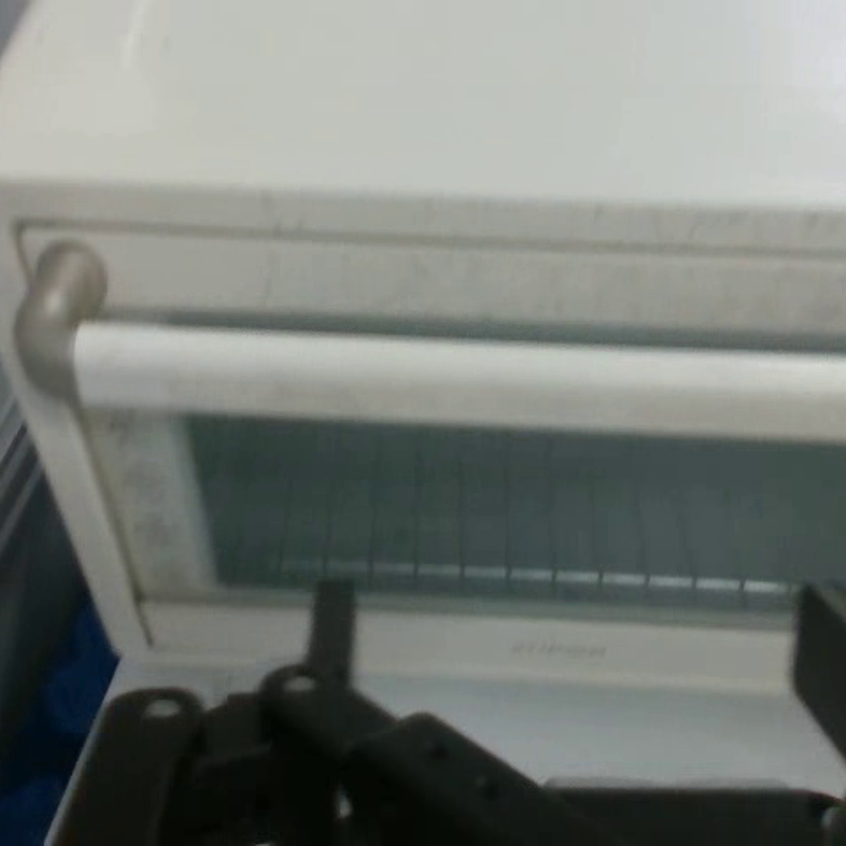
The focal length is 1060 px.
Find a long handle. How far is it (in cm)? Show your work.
Location: (520, 381)
Endpoints: (515, 427), (518, 346)
Size in pixels = sqrt((518 - 515)**2 + (427 - 346)**2) = 81 px
True size ~ 2.4 cm
Distance = focal length * true size / size in pixels = 1060 * 2.4 / 81 = 31.4 cm
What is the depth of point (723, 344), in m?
0.34
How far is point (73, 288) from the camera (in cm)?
31.1
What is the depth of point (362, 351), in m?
0.30
